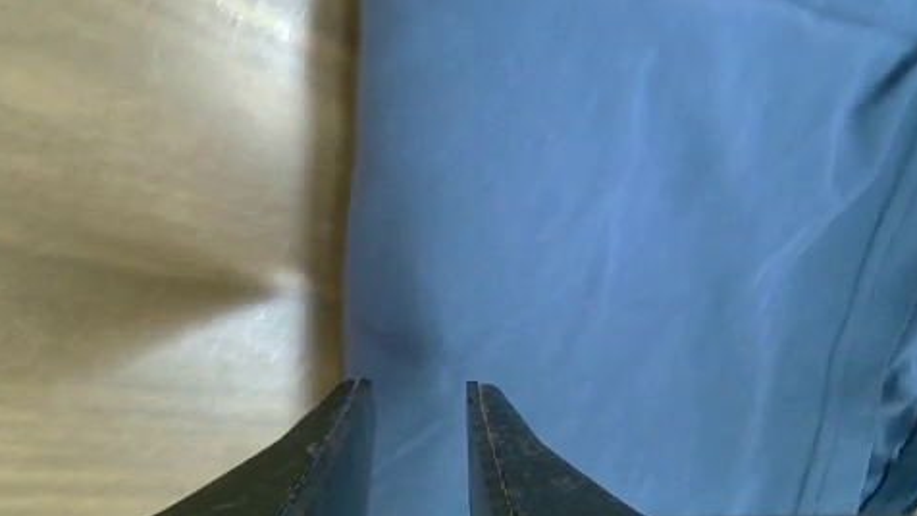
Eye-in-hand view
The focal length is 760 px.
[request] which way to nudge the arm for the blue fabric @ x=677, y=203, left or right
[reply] Relative to my fingers, the blue fabric @ x=677, y=203 is on my right.
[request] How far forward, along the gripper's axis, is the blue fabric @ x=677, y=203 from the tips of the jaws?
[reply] In the pointing direction, the distance still to close between the jaws and the blue fabric @ x=677, y=203 is 2.9 in.
